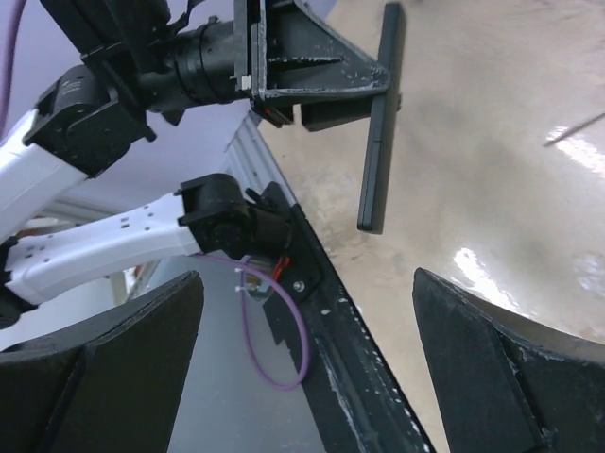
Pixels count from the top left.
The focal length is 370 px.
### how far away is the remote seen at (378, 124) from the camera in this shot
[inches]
8.9 in

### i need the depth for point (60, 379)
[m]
0.064 m

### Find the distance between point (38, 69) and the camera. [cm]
50.5 cm

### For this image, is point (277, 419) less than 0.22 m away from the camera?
no

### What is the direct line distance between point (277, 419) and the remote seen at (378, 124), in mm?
376 mm

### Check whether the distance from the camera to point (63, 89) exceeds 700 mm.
no

